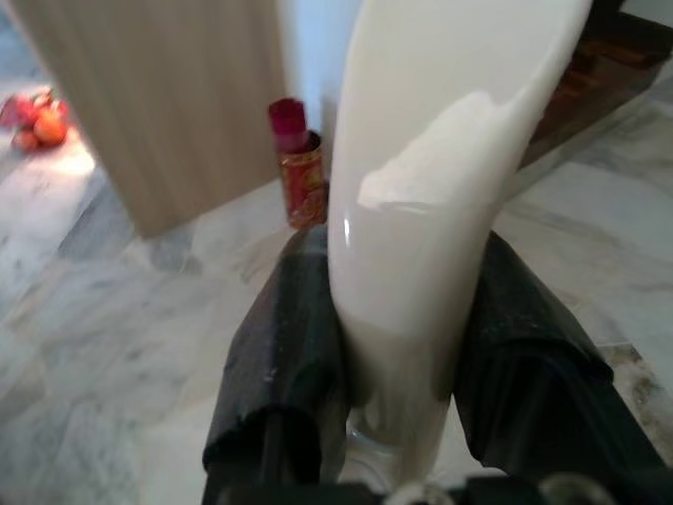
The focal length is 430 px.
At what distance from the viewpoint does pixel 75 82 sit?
0.792 metres

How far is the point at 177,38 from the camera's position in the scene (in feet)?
2.710

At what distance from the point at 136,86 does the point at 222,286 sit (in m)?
0.445

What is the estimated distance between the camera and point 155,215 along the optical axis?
101.5cm

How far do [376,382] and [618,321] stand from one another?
3.292ft

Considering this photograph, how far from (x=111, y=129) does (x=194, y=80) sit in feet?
0.637

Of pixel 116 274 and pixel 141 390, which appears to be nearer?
pixel 141 390

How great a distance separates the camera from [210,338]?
2.854 ft

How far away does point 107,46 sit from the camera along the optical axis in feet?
2.588

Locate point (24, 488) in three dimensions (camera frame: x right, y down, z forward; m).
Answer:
(-0.563, 0.430, 0.760)

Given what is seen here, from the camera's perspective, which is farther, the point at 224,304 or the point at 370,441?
the point at 224,304

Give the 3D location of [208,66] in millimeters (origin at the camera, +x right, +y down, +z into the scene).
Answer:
(-272, -380, 884)

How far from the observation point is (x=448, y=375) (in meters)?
0.067

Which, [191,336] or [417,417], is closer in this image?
[417,417]

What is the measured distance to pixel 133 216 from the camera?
98.1cm

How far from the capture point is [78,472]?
0.761 metres

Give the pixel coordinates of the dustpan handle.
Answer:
(442, 158)

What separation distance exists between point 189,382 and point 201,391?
3.2 cm
